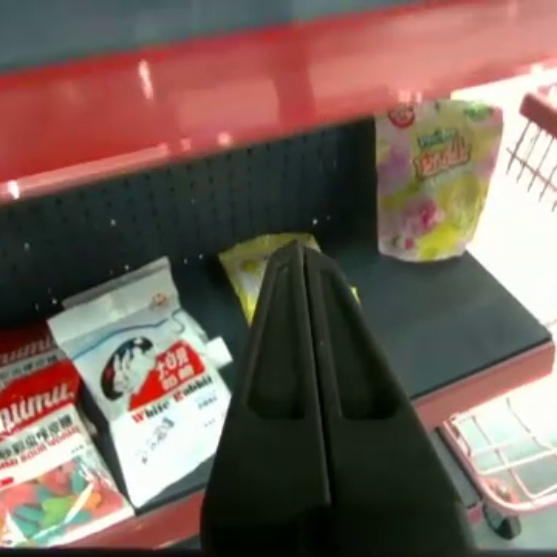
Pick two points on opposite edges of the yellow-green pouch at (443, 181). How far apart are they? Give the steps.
True size ≈ 15.2 cm
Opposite edges: (376, 181), (491, 181)
Size in pixels = 491 − 376 = 115 px
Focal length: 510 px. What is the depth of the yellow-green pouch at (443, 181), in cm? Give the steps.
Depth = focal length × true size ÷ size in pixels = 510 × 15.2 ÷ 115 = 67.4 cm
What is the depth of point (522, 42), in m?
0.243
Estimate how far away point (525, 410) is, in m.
1.056
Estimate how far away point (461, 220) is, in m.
0.668
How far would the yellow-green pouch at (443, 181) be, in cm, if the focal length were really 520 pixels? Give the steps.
Depth = focal length × true size ÷ size in pixels = 520 × 15.2 ÷ 115 = 68.7 cm
